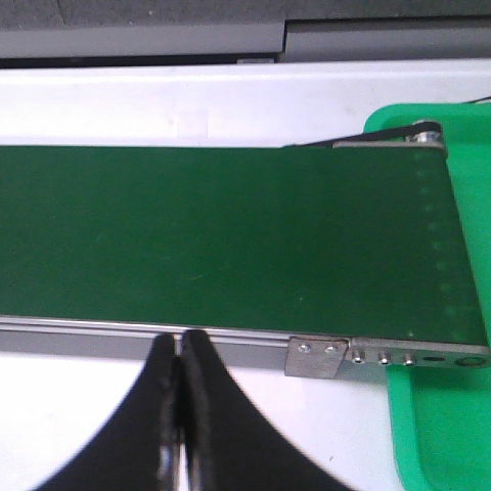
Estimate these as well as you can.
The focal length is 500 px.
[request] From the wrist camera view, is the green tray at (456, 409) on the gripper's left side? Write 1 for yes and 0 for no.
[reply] 0
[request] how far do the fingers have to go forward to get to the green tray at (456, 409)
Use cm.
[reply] 17.4 cm.
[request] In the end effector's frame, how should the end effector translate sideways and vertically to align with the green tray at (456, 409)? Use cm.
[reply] Right by 17.9 cm, then down by 15.3 cm.
